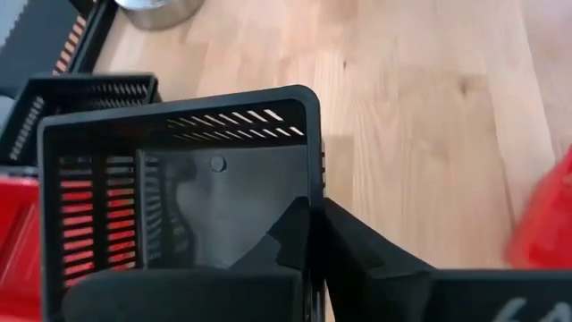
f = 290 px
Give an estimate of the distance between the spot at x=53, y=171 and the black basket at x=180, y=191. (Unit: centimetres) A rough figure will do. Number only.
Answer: 6
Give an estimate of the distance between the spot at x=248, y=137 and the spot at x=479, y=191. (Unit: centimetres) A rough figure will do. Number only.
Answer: 24
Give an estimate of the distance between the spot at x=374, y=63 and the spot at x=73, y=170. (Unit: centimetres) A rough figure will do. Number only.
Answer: 30
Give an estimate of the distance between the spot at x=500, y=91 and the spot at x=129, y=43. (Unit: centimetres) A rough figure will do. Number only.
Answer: 46
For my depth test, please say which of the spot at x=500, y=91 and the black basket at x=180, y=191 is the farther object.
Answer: spot at x=500, y=91
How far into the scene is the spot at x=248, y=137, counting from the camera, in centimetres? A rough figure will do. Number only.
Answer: 14
